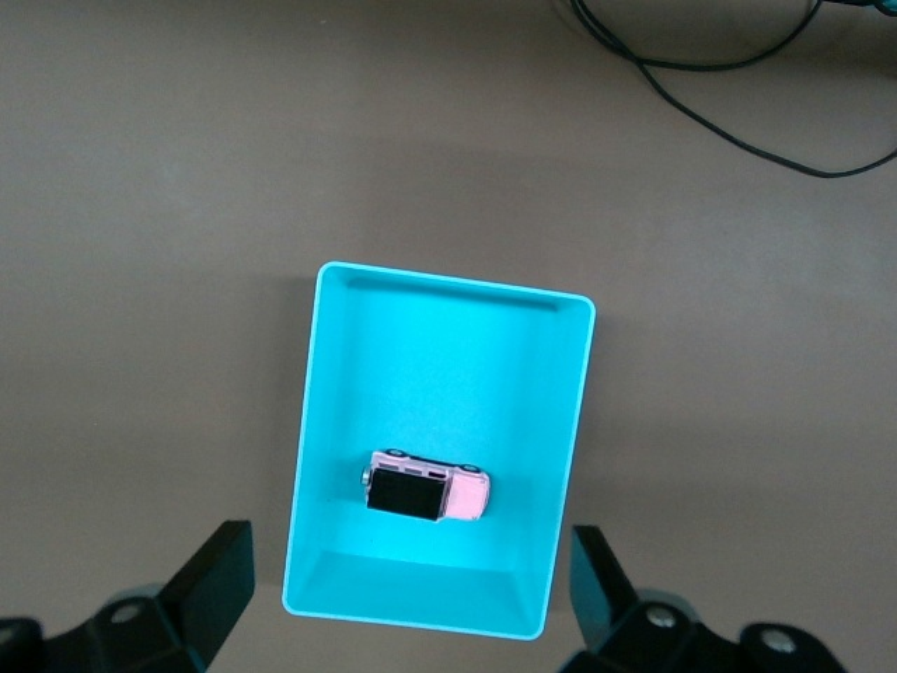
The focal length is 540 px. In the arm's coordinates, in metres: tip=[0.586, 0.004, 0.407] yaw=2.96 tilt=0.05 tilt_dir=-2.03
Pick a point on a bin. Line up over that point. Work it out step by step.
Bin: pixel (449, 370)
Where the gripper would land: (432, 370)
Offset right in the picture ≈ 0.017 m
Offset up in the picture ≈ -0.001 m
Picture right, in the arm's axes = (cos(yaw), sin(yaw)) = (cos(2.96), sin(2.96)) = (-0.984, 0.181)
Picture up, in the arm's axes = (-sin(yaw), cos(yaw)) = (-0.181, -0.984)
Move = offset right · picture right + offset up · picture up = 0.017 · (-0.984, 0.181) + (-0.001) · (-0.181, -0.984) = (-0.017, 0.004) m
New position = tip + move = (0.586, 0.004) + (-0.017, 0.004) = (0.569, 0.008) m
Length of the move = √((-0.017)² + 0.004²) = 0.017 m
Lined up to begin with (within 0.02 m)? 0.017 < 0.02, so yes
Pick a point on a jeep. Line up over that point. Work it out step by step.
Jeep: pixel (428, 491)
Where the gripper would land: (432, 370)
Offset right in the picture ≈ -0.006 m
Offset up in the picture ≈ -0.113 m
Picture right, in the arm's axes = (cos(yaw), sin(yaw)) = (cos(2.96), sin(2.96)) = (-0.984, 0.181)
Picture up, in the arm's axes = (-sin(yaw), cos(yaw)) = (-0.181, -0.984)
Move = offset right · picture right + offset up · picture up = -0.006 · (-0.984, 0.181) + (-0.113) · (-0.181, -0.984) = (0.026, 0.110) m
New position = tip + move = (0.586, 0.004) + (0.026, 0.110) = (0.612, 0.114) m
Length of the move = √(0.026² + 0.110²) = 0.113 m
Lined up to begin with (within 0.02 m)? 0.113 ≥ 0.02, so no
